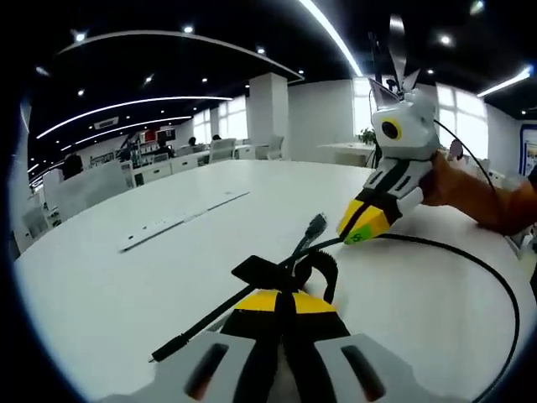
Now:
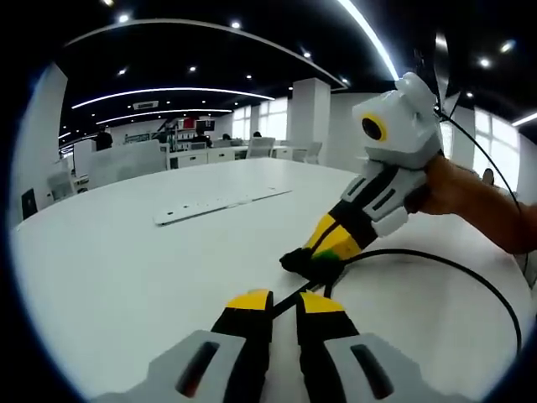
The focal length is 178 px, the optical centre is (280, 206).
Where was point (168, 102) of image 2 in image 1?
[127, 116]
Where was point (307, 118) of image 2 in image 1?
[266, 114]
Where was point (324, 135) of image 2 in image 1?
[284, 129]
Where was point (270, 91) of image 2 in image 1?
[227, 92]
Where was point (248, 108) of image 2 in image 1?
[207, 112]
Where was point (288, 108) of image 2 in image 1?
[246, 106]
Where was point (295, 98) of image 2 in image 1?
[253, 95]
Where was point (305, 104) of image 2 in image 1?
[263, 100]
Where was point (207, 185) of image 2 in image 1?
[167, 200]
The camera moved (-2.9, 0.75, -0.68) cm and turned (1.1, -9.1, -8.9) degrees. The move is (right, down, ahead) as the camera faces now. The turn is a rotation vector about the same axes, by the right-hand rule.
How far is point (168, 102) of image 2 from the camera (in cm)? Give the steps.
In image 1: (127, 116)
Lens distortion: too large to triangulate
Estimated depth ~ 447.5 cm
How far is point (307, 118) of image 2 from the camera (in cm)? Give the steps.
In image 1: (266, 114)
Lens distortion: too large to triangulate
Estimated depth ~ 402.0 cm
